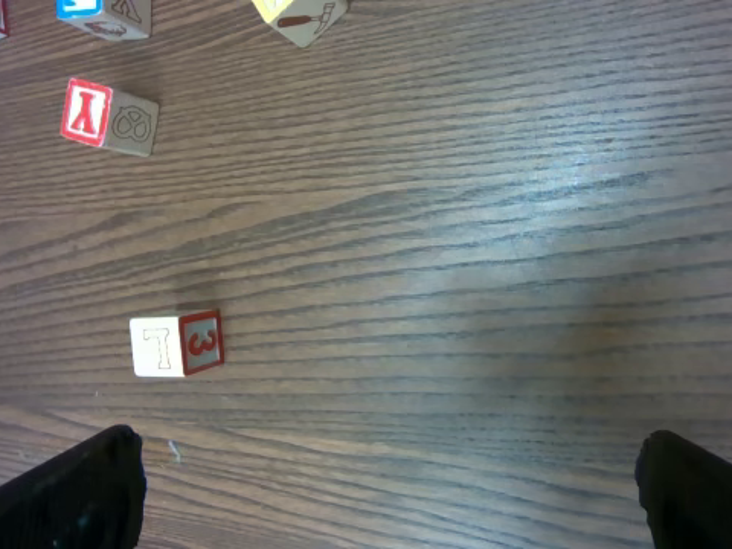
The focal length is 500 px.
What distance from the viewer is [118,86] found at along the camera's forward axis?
0.287m

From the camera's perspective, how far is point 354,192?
0.234m

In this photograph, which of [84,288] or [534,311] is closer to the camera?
[534,311]

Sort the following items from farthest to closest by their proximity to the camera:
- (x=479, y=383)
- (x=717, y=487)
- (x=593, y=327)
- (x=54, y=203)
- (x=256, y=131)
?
(x=54, y=203) → (x=256, y=131) → (x=479, y=383) → (x=593, y=327) → (x=717, y=487)

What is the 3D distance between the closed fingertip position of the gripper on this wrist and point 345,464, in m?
0.163

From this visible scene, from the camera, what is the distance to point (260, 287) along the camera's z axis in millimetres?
259

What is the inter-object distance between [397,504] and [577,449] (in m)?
0.089

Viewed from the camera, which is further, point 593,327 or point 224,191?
point 224,191

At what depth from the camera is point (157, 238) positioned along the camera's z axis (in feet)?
0.928

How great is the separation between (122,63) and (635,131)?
26.8 cm

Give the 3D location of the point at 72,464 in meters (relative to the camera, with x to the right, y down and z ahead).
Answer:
(-0.044, 0.029, 0.078)

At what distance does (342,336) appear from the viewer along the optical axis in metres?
0.242

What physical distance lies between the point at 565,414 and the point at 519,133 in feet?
0.393

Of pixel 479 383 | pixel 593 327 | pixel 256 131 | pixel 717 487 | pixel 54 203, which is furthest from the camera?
pixel 54 203

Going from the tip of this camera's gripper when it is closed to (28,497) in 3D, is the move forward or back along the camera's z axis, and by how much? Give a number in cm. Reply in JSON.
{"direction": "back", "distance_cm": 2.5}

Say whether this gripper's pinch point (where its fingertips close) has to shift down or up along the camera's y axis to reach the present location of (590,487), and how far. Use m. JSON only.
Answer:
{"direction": "down", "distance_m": 0.055}

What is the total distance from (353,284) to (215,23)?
153mm

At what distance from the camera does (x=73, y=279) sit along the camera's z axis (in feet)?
1.020

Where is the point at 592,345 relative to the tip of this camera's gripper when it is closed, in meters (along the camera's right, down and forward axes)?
(0.086, -0.005, 0.102)

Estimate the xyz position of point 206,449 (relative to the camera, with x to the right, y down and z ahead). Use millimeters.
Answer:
(-87, 96, 280)

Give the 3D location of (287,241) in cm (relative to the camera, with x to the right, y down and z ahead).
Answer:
(-3.8, -1.6, 25.1)

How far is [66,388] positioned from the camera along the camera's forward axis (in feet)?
1.049

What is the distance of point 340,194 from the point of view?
23.7 cm

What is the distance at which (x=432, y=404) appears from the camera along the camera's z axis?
0.226 metres

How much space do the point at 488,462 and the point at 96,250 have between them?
24.9 cm

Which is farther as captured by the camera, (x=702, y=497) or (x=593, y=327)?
(x=593, y=327)

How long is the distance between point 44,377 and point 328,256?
0.216m
